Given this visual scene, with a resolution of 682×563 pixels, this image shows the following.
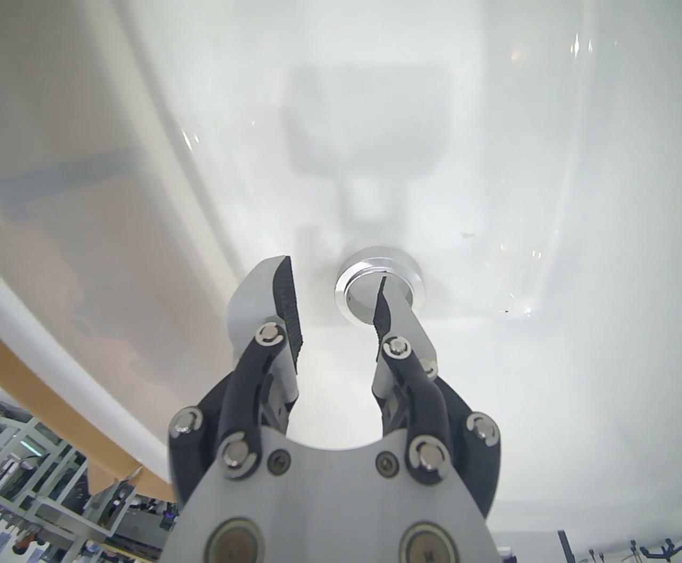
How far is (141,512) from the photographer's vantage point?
9.036 ft

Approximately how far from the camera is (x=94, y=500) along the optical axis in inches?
109.37

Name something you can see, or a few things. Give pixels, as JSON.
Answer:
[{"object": "shiny metal ring", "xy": [380, 285]}]

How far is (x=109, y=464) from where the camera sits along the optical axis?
0.932 ft

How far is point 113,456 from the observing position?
0.943ft

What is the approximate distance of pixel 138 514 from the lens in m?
2.745
